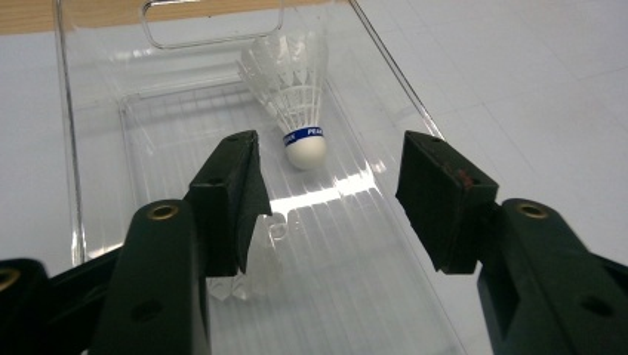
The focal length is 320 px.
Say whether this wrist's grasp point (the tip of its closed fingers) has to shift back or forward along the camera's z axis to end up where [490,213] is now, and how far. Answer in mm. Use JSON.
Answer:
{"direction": "back", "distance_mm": 26}

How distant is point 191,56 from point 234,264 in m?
0.220

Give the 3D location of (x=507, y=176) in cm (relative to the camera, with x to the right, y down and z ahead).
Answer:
(14.7, -0.1, 24.4)

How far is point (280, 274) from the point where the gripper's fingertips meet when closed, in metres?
0.102

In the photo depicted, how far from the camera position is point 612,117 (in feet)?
0.963

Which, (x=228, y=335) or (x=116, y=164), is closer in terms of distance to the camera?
(x=228, y=335)

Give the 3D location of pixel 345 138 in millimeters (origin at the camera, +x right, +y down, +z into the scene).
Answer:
(23, -30, 239)

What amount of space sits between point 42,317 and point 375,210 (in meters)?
0.179

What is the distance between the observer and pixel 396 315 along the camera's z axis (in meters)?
0.184

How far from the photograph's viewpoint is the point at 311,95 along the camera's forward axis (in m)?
0.200

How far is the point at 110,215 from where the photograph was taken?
0.615ft

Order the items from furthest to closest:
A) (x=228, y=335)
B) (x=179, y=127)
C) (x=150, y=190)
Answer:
(x=179, y=127) → (x=150, y=190) → (x=228, y=335)

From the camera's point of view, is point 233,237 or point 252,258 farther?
point 252,258

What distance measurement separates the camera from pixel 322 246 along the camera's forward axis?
0.648 ft

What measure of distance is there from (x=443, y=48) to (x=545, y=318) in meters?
0.304

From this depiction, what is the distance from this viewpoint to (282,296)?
0.180 metres

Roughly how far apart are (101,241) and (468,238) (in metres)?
0.188

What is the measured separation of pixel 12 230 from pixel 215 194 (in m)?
0.174

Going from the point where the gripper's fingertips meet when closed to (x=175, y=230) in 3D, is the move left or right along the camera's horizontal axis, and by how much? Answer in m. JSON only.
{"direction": "left", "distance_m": 0.035}

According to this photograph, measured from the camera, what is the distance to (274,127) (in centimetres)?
23.3

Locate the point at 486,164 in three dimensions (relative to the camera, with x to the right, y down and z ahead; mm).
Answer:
(132, -10, 247)

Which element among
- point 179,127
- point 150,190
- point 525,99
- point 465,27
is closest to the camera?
point 150,190

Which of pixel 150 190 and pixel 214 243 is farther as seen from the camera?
pixel 150 190

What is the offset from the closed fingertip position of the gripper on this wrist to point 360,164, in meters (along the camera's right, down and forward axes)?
(0.028, -0.005, 0.122)

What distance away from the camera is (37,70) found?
0.227 m

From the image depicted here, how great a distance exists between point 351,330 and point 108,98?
8.75 inches

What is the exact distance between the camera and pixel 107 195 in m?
0.193
